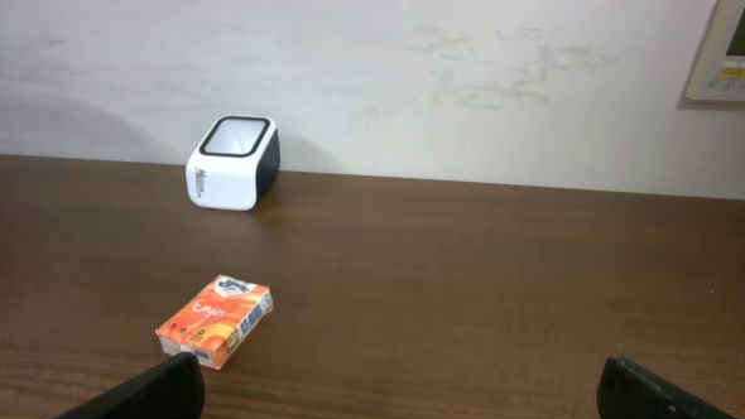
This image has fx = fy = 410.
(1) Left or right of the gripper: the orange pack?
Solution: Left for the orange pack.
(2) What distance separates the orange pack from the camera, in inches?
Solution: That's 11.6 inches.
